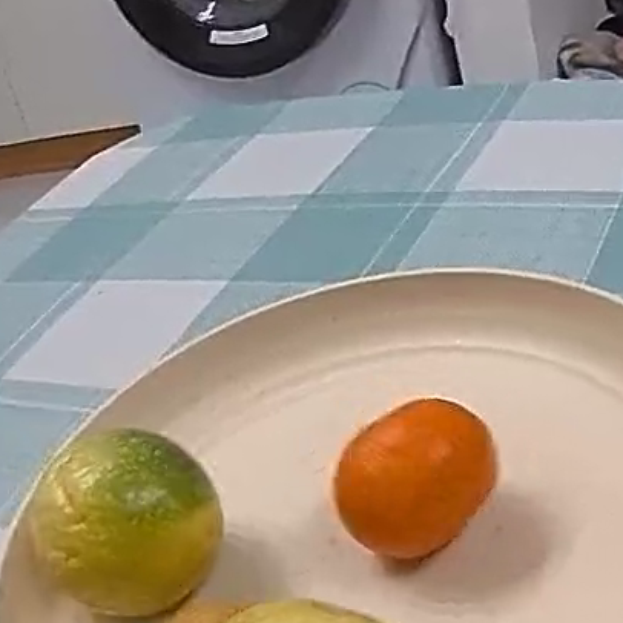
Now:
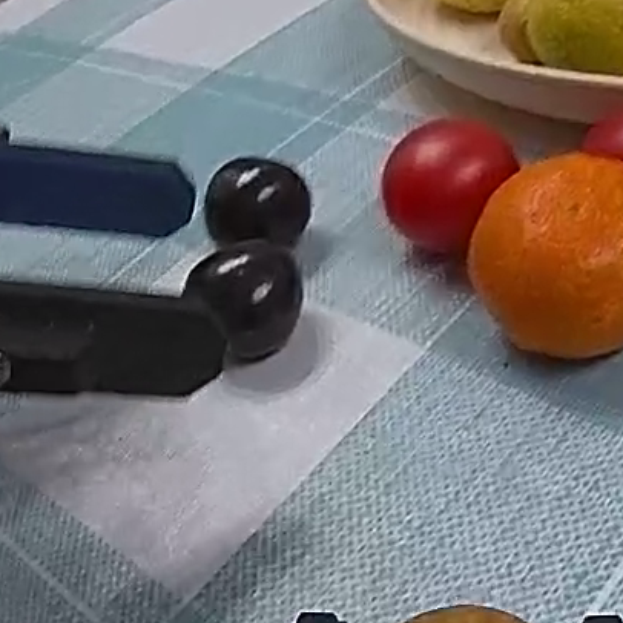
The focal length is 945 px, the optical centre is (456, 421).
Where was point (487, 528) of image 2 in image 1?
out of view
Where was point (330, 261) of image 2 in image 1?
out of view
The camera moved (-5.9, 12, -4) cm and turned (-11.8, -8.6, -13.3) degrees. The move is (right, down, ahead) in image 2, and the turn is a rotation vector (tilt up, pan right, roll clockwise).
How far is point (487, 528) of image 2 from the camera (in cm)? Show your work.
In image 1: out of view, so can't triangulate
Depth by eye ≈ 16.7 cm
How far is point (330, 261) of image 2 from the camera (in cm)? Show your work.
In image 1: out of view, so can't triangulate
Depth by eye ≈ 22.3 cm
